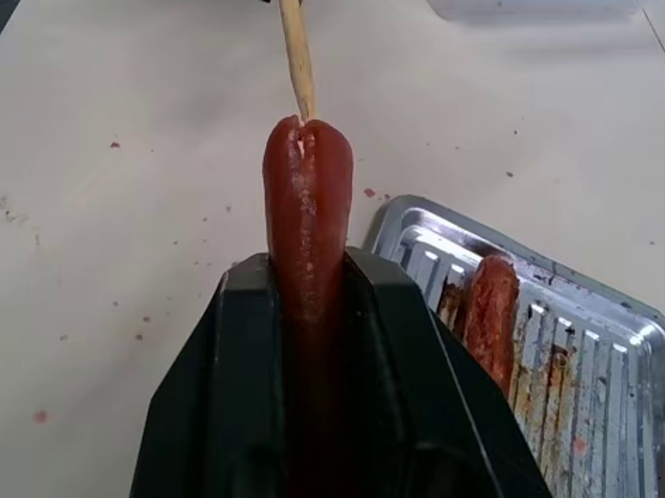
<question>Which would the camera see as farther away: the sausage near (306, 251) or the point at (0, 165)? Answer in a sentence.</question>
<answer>Looking at the sausage near (306, 251) and the point at (0, 165), the one further back is the point at (0, 165).</answer>
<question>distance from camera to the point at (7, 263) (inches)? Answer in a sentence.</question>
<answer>The distance between the lens and the point at (7, 263) is 7.2 inches.</answer>
